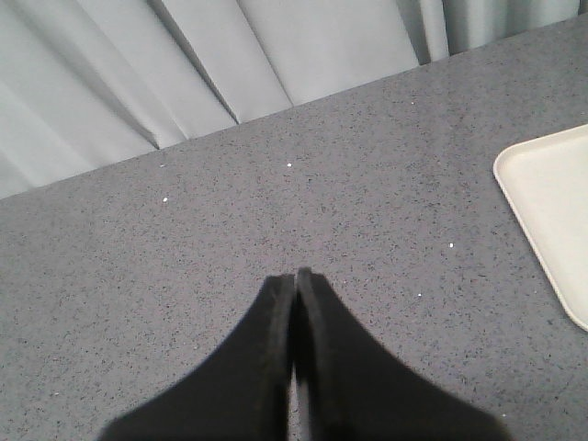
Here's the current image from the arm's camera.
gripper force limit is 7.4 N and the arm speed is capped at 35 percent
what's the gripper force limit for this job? The gripper force limit is 7.4 N.
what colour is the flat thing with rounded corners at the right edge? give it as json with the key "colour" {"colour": "cream"}
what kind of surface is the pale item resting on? It's on a flat, dark grey speckled surface.
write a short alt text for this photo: A speckled surface with a pale, round-cornered item at the right edge and a dark gripper shape in the foreground.
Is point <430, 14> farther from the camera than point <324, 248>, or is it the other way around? point <430, 14>
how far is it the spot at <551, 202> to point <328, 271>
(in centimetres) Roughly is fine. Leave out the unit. 23
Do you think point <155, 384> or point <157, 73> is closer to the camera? point <155, 384>
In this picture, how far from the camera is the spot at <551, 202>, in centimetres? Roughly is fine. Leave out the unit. 44
